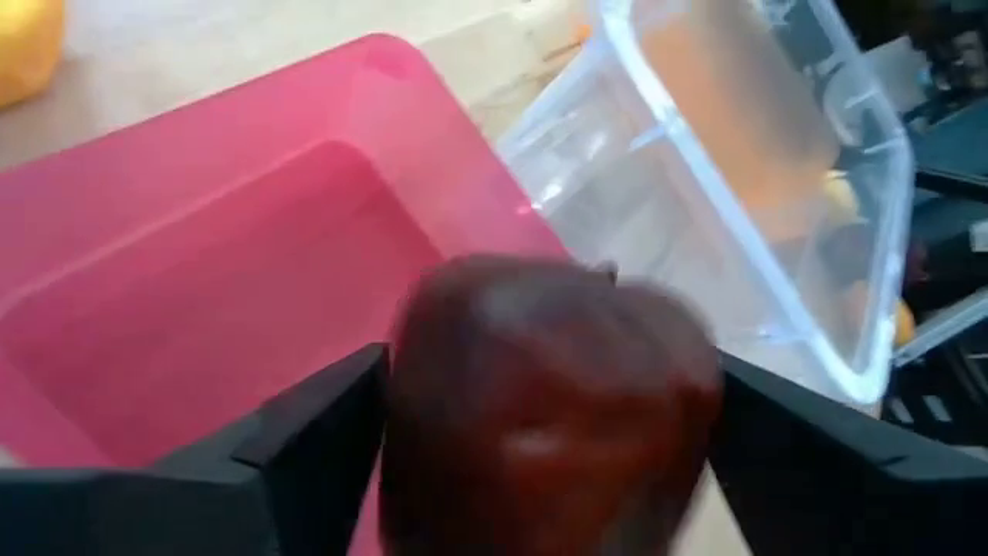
The separation between the fingertips and the pink basket @ <203, 278> measures 0.166 meters.
